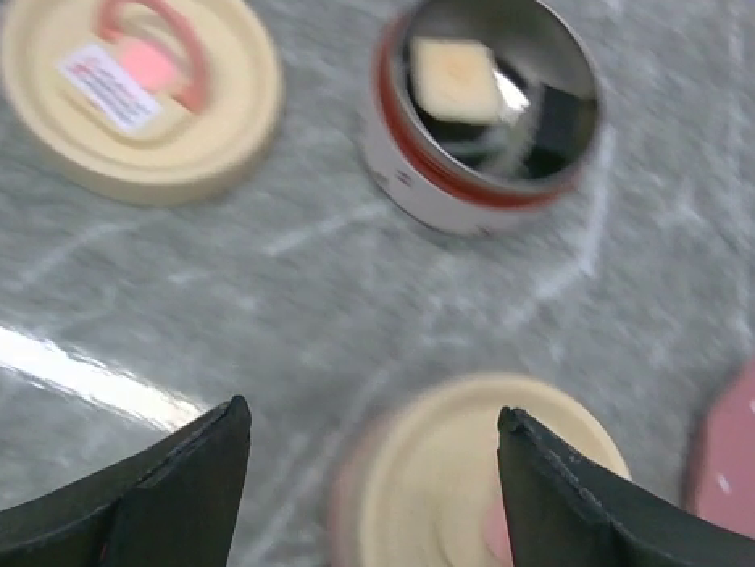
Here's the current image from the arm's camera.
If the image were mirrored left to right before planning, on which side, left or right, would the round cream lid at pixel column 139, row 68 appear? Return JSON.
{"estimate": "right"}
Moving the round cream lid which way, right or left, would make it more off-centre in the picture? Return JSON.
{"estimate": "left"}
